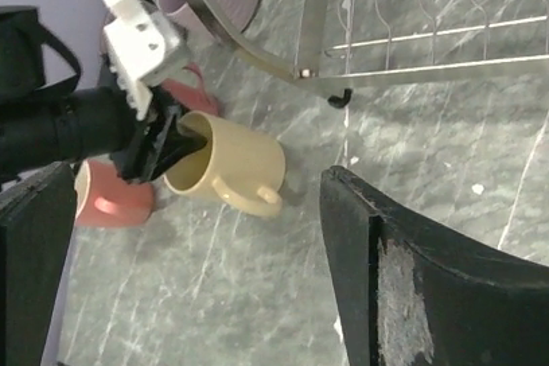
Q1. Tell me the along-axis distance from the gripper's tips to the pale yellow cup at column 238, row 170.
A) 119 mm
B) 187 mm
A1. B)

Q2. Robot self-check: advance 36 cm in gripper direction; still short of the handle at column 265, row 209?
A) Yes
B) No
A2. B)

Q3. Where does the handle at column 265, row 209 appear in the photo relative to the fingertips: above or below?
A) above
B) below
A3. B)

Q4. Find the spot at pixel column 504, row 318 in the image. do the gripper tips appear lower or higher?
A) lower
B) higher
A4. B)

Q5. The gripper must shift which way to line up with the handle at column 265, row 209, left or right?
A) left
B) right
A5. B)

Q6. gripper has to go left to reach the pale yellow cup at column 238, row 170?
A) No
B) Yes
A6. A)

